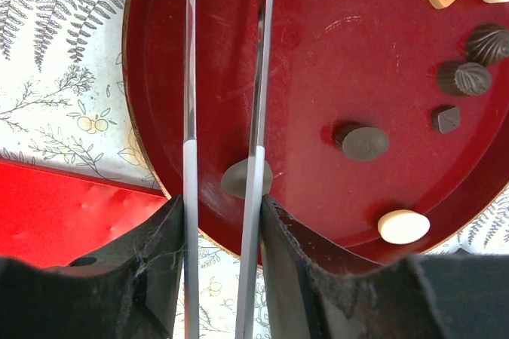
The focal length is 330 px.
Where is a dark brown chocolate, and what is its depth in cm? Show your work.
Position in the image: (490, 44)
Edge pixels: (491, 23), (491, 63)
Size in the image = 63 − 23 = 40 px
Real size ≈ 2.8 cm
Distance = focal length × real size ÷ size in the image = 330 × 2.8 ÷ 40 = 23.1 cm
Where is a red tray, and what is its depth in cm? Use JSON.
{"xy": [363, 39], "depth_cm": 22.2}
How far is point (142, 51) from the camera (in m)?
0.198
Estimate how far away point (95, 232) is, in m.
0.230
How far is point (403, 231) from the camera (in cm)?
25.1
